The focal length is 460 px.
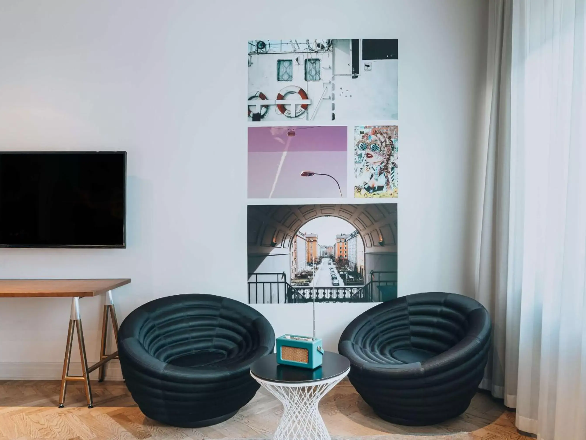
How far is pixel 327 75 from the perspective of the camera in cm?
373

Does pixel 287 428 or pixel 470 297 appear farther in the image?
pixel 470 297

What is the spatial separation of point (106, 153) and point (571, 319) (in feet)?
10.8

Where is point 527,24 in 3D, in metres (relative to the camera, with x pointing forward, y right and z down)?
(2.97, 1.51, -1.26)

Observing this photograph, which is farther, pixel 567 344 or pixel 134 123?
pixel 134 123

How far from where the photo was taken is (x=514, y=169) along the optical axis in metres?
3.13

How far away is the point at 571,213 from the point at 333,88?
2.02m

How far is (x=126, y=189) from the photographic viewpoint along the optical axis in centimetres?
370

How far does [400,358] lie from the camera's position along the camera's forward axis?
3105 mm

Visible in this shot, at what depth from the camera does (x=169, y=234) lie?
147 inches

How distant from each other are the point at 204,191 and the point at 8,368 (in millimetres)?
2155

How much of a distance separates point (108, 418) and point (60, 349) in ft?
3.43

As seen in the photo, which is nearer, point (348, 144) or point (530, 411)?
point (530, 411)

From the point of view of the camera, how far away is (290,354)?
2.39 metres

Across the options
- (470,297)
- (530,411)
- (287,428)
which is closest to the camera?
(287,428)

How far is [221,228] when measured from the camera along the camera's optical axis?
3732 millimetres

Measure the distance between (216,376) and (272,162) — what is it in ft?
5.75

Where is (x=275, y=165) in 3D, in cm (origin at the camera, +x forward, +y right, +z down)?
(372, -15, -44)

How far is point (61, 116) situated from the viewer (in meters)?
3.71

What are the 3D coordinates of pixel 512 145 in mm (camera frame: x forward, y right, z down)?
(3160, 1501, -511)

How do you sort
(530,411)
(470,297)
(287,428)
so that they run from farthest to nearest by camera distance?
(470,297), (530,411), (287,428)

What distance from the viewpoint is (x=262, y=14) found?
3728mm

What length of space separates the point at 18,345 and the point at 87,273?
82 cm
